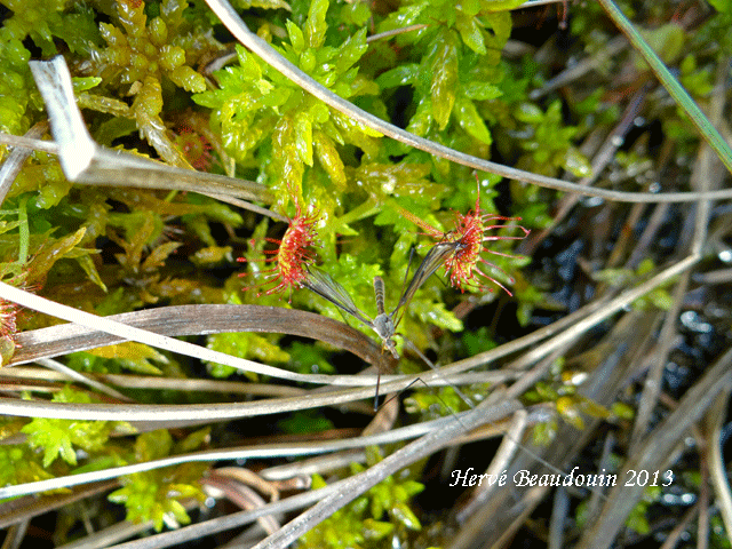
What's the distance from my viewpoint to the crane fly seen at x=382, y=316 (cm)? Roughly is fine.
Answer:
About 6 centimeters
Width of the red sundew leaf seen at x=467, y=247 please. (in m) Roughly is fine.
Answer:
About 0.01 meters
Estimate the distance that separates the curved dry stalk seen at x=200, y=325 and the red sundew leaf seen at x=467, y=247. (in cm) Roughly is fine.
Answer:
About 3 centimeters
